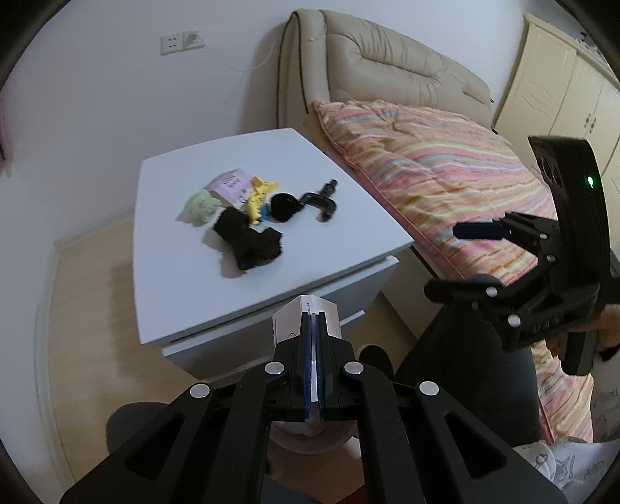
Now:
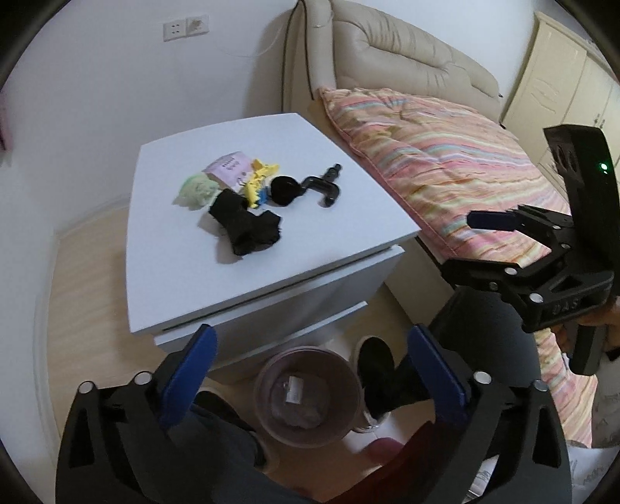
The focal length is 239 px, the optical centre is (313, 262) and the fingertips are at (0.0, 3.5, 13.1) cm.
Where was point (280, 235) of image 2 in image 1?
[281, 250]
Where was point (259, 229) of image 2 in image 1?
[263, 245]
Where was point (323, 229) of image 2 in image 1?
[321, 243]
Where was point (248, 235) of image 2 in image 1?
[253, 251]
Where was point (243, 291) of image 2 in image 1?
[247, 304]
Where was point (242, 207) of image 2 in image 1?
[245, 225]
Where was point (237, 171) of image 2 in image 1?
[238, 188]
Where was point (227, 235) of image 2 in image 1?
[232, 251]
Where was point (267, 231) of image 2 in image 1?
[270, 247]
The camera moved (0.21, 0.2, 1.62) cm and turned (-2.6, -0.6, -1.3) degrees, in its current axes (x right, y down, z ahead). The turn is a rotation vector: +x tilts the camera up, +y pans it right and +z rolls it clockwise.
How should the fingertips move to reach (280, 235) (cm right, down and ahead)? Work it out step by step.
Same point in image 1: (281, 250)
Lens distortion: small
With the camera's turn undone = (281, 250) rotated by (2.6, 0.6, 1.3) degrees = (284, 238)
Disparity in x = 284 - 280 = 4 px, too small to triangulate
Estimated depth ≈ 23.4 cm
Right of the camera = (x - centre x) × depth / focal length = (280 - 313) × 23.4 / 239 = -3.2 cm
Down from the camera = (y - centre y) × depth / focal length = (235 - 262) × 23.4 / 239 = -2.6 cm
Offset = (right, down, depth) - fingertips = (-3.2, -2.6, 23.4) - (0.0, 3.5, 13.1) = (-3.2, -6.1, 10.3) cm
Is that point where the fingertips would close? no
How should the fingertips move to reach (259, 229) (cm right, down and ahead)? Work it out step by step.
Same point in image 1: (263, 245)
Lens distortion: small
With the camera's turn undone = (263, 245) rotated by (2.6, 0.6, 1.3) degrees = (266, 233)
Disparity in x = 266 - 259 = 7 px, too small to triangulate
Estimated depth ≈ 21.4 cm
Right of the camera ≈ -4.9 cm
Down from the camera ≈ -3.1 cm
Offset = (right, down, depth) - fingertips = (-4.9, -3.1, 21.4) - (0.0, 3.5, 13.1) = (-4.9, -6.6, 8.3) cm
Is that point where the fingertips would close? no
